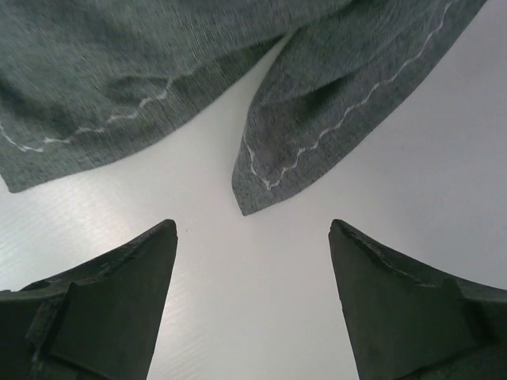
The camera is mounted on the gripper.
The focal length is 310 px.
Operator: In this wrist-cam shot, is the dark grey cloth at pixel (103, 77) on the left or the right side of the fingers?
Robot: left
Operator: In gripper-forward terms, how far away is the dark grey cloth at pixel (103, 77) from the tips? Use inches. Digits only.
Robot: 2.5
